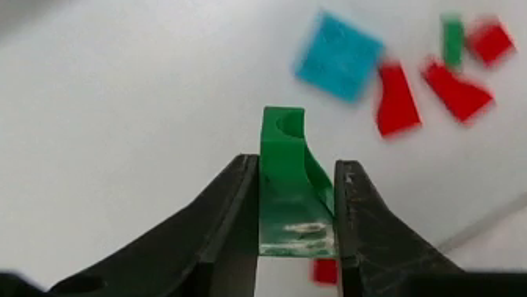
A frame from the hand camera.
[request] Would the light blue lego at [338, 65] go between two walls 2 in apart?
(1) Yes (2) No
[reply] 1
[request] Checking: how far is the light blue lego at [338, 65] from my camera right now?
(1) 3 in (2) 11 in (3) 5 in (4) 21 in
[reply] 2
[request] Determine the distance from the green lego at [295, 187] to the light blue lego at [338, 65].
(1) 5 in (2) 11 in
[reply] 1
